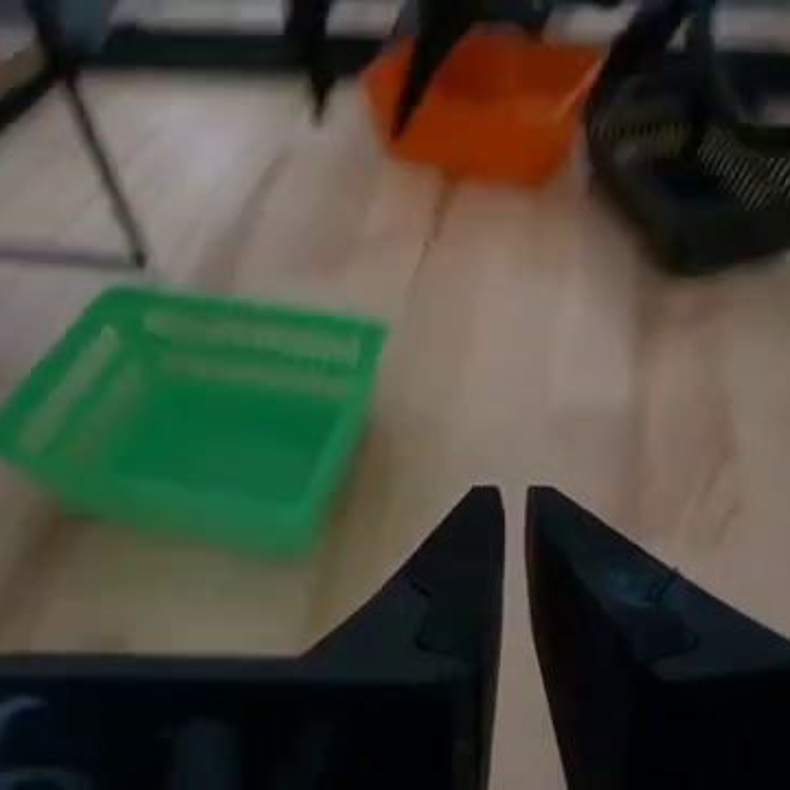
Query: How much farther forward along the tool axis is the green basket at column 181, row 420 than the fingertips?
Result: About 25.9 centimetres.
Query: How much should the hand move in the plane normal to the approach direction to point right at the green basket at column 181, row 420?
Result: The gripper should go 16.0 centimetres left and 8.3 centimetres down.
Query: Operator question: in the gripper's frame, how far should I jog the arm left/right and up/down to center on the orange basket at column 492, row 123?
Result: Move 1.3 centimetres right and 7.0 centimetres up.
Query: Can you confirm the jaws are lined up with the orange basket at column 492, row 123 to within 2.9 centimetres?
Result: no
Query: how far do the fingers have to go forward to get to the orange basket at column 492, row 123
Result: Something like 42.9 centimetres.
